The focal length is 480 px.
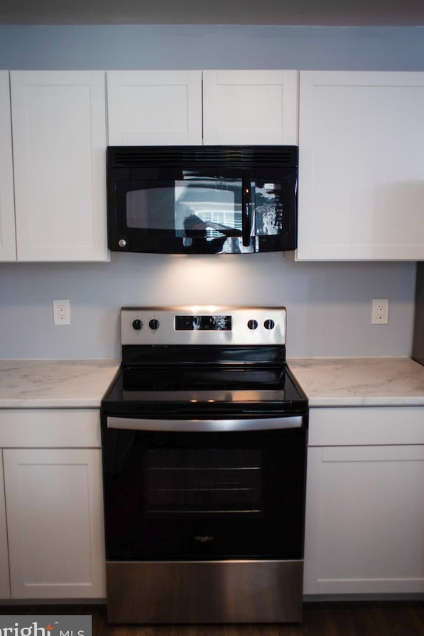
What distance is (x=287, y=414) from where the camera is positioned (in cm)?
176

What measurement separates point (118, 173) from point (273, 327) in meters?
0.95

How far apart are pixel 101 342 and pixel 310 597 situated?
1.42 metres

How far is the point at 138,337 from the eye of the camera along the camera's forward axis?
221 cm

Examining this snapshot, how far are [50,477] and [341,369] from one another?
129cm

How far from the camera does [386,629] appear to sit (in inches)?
73.3

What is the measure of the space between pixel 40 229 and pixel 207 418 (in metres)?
1.01

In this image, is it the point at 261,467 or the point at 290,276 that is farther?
the point at 290,276

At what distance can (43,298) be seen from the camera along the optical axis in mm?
2287

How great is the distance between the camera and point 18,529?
1844mm

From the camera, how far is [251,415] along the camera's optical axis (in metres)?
1.76

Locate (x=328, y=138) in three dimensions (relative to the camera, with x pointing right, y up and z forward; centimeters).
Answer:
(46, 72, 193)

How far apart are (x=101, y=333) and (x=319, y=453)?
113 cm

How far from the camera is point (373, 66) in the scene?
2.18 meters

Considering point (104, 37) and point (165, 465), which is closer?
point (165, 465)

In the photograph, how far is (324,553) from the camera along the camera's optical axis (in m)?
1.89

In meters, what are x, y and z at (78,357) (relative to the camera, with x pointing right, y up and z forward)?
(-0.64, -0.19, 2.32)

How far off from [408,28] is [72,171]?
1.63 m

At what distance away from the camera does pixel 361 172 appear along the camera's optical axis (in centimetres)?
195

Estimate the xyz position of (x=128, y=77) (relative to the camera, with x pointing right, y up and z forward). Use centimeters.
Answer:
(-32, 94, 187)

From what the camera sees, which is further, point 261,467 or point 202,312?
point 202,312
